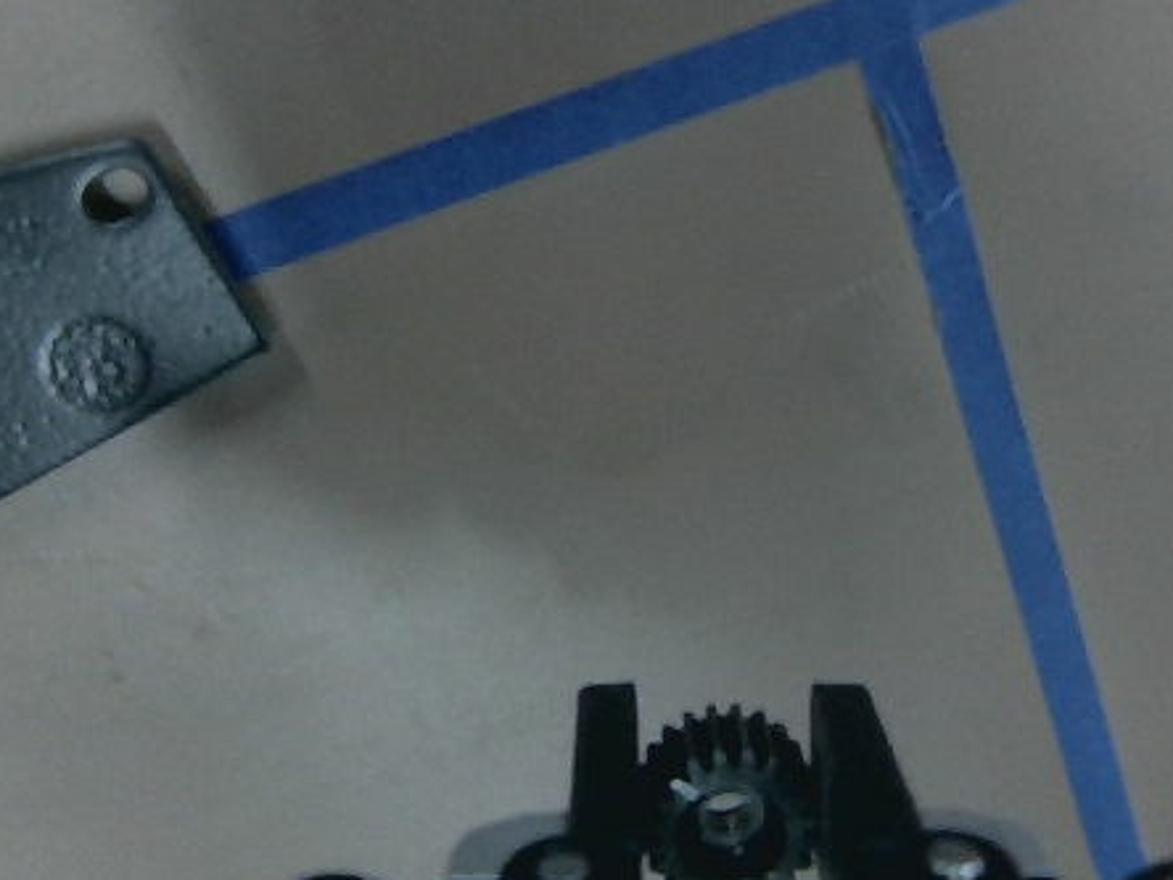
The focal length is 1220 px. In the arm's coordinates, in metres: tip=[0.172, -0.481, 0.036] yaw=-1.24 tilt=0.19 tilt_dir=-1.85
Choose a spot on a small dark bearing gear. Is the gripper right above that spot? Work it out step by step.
Small dark bearing gear: pixel (727, 846)
Spot straight below the gripper: (722, 760)
Offset right in the picture ≈ -0.001 m
Offset up in the picture ≈ -0.008 m
Picture right, in the arm's axes = (cos(yaw), sin(yaw)) = (cos(-1.24), sin(-1.24)) = (0.325, -0.946)
Picture up, in the arm's axes = (-sin(yaw), cos(yaw)) = (0.946, 0.325)
Move = offset right × picture right + offset up × picture up = -0.001 × (0.325, -0.946) + (-0.008) × (0.946, 0.325) = (-0.008, -0.002) m
New position = tip + move = (0.172, -0.481) + (-0.008, -0.002) = (0.164, -0.483) m
Distance to move = √((-0.008)² + (-0.002)²) = 0.008 m
Lined up (within 0.02 m)? 0.008 < 0.02, so yes
